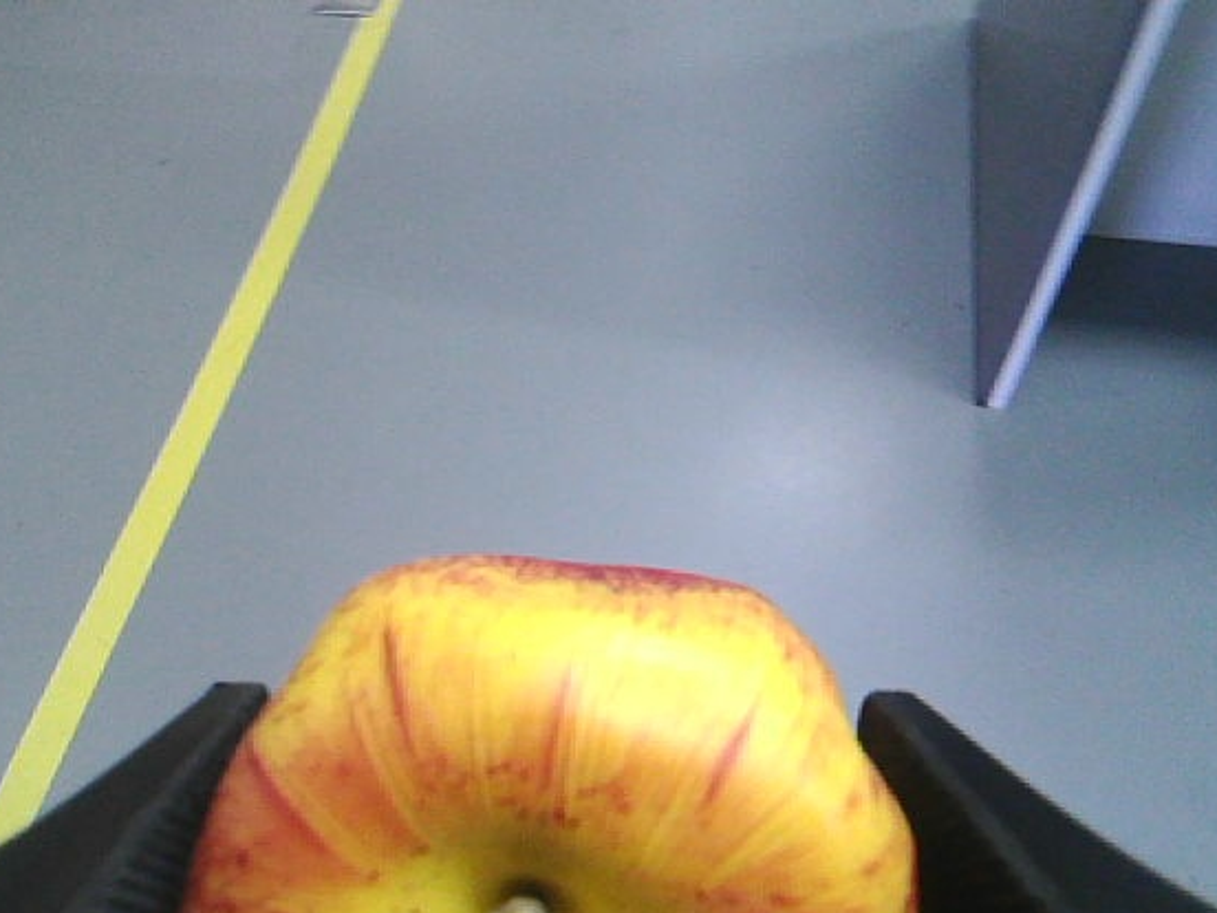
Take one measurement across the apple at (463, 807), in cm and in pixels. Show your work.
Real size ≈ 6.3 cm
Edges: (212, 807), (898, 807)
Size in the image = 898 - 212 = 686 px
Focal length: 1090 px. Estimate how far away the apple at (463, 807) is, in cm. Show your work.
Distance = focal length · real size / size in the image = 1090 · 6.3 / 686 = 10.0 cm
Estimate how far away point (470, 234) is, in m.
1.637
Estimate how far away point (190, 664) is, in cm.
128.5
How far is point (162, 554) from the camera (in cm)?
137.7
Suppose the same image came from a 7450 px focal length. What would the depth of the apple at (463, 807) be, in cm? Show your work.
Distance = focal length · real size / size in the image = 7450 · 6.3 / 686 = 68.4 cm
